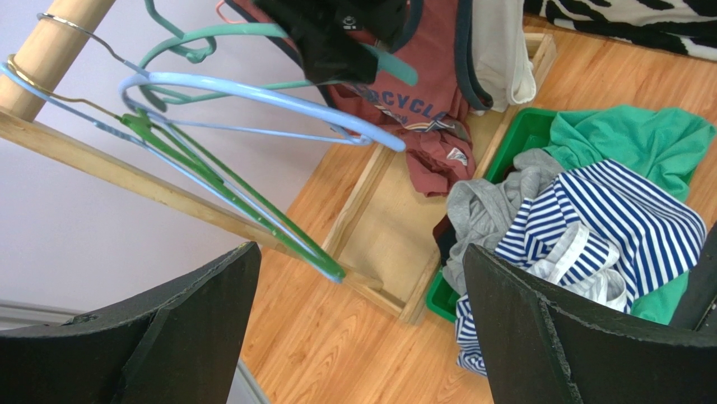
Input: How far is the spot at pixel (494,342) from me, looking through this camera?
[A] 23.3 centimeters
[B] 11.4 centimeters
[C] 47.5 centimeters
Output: [B] 11.4 centimeters
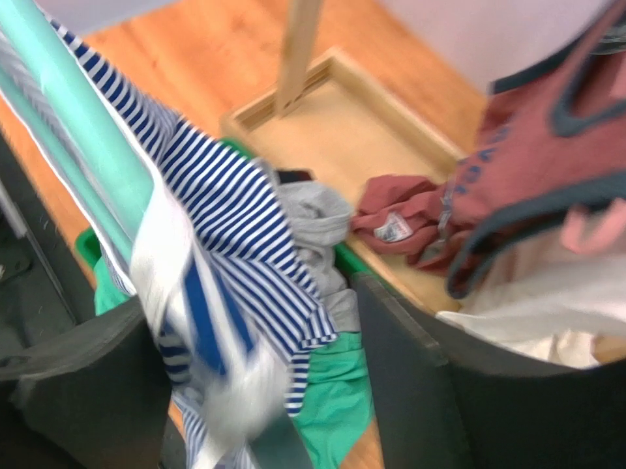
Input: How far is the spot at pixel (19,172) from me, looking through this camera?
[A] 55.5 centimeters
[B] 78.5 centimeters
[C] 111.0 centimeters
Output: [A] 55.5 centimeters
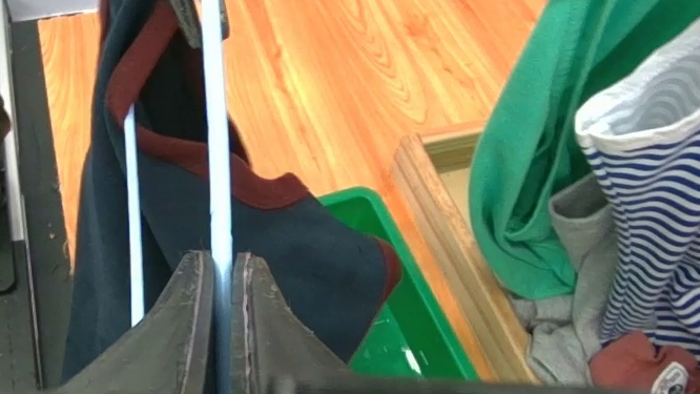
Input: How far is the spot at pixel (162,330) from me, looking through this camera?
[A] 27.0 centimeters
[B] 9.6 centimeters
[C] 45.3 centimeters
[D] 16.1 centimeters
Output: [B] 9.6 centimeters
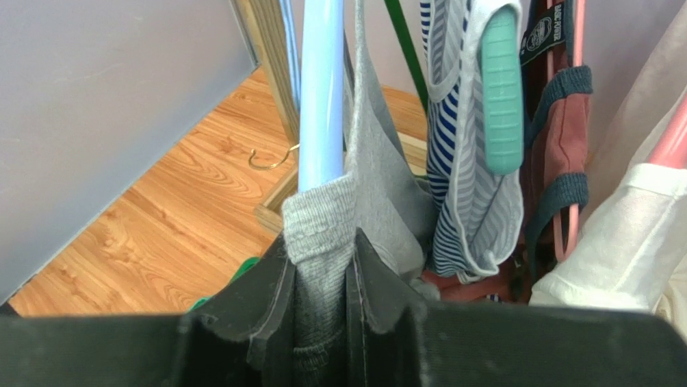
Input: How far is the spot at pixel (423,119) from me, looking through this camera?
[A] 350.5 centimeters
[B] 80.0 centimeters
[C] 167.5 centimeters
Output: [B] 80.0 centimeters
